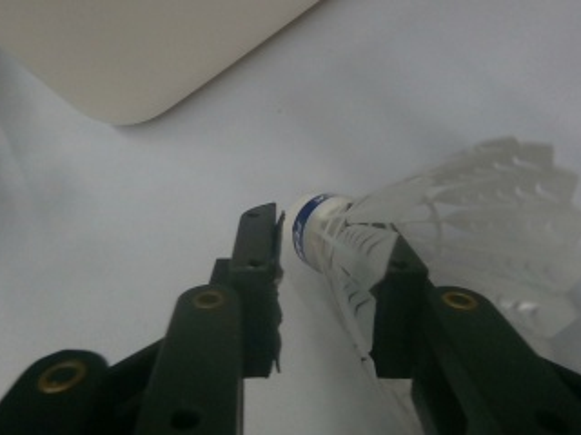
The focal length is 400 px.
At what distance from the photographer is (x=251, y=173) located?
0.17 m

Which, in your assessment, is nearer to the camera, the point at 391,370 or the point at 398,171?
the point at 391,370

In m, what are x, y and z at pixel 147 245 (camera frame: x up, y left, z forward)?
(-0.012, 0.060, 0.163)

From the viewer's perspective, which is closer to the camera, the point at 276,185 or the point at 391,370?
the point at 391,370

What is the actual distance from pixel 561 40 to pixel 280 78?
0.373 ft

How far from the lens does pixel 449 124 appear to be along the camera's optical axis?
15.7cm

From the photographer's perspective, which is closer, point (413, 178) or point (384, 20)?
point (413, 178)

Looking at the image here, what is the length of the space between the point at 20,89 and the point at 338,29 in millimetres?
173

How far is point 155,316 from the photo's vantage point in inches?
5.97

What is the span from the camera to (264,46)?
18.5 cm

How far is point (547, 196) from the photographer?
12.3 centimetres

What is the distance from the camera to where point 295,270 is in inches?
5.81

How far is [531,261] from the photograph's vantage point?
0.368 ft

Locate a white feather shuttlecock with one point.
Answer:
(433,218)

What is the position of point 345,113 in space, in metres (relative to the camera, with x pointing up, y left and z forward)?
(0.044, -0.023, 0.167)

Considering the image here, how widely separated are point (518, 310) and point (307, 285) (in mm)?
67

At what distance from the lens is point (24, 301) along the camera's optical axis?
0.539ft

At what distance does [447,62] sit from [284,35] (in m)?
0.07
